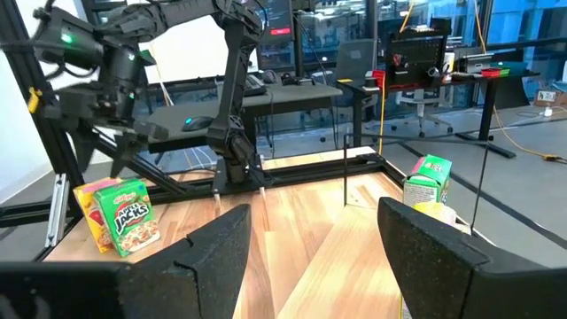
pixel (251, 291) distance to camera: 41.7 cm
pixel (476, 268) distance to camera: 5.7 cm
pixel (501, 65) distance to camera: 266.0 cm
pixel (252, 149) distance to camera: 69.8 cm
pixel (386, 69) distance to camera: 230.6 cm
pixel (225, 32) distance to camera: 63.0 cm
